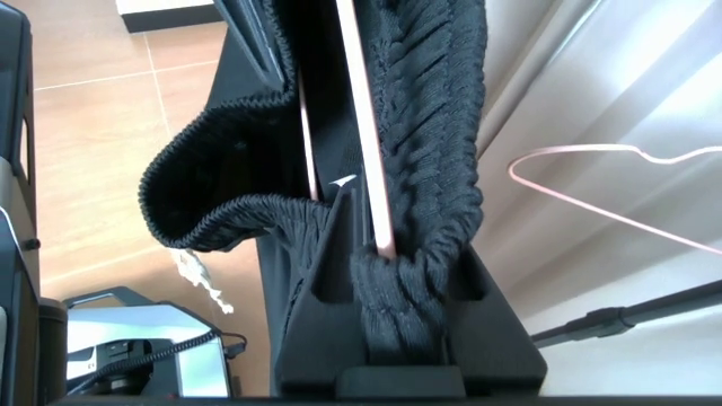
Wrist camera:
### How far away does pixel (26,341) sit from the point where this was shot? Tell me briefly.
304 millimetres or so.

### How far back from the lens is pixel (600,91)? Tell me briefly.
I'd estimate 699 millimetres.

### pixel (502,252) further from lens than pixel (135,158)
No.

